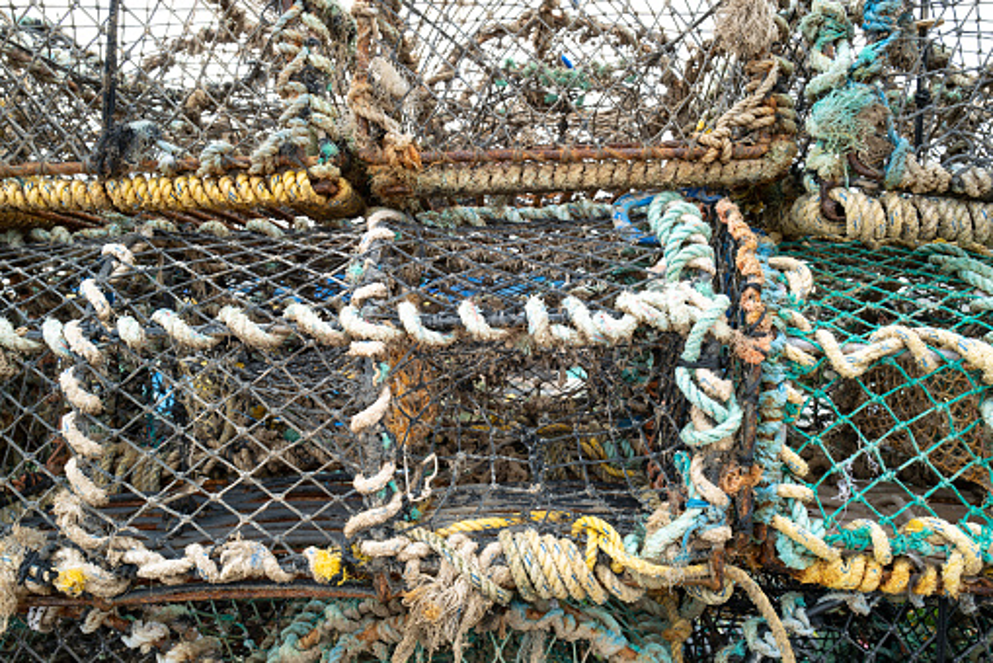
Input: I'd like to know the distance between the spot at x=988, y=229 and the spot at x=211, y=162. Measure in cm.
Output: 76.4 centimeters
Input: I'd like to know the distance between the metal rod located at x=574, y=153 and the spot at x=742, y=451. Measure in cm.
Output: 33.7 centimeters
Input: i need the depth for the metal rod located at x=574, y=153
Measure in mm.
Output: 789 millimeters
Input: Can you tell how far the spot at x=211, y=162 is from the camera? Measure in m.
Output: 0.788 meters
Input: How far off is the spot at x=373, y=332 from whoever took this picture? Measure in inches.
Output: 24.6 inches
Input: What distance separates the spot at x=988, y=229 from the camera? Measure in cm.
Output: 78.3 centimeters
